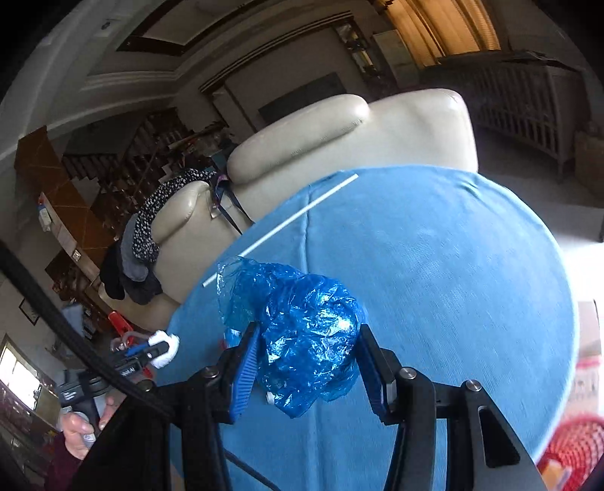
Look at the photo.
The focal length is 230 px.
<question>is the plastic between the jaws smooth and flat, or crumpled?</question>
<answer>crumpled</answer>
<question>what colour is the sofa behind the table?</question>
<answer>cream / off-white</answer>
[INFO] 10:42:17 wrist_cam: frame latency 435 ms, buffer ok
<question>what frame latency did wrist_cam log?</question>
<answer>435 ms</answer>
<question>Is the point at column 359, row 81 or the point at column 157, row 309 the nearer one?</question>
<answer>That's the point at column 157, row 309.</answer>
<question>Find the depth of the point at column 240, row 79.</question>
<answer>I'd estimate 127.2 inches.</answer>
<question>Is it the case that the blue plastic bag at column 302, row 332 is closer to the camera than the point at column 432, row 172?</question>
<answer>Yes.</answer>
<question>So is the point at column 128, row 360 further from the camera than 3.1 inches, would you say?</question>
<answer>Yes.</answer>
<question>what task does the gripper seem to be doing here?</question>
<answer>It seems to be picking up or handling a crumpled plastic bag over the table.</answer>
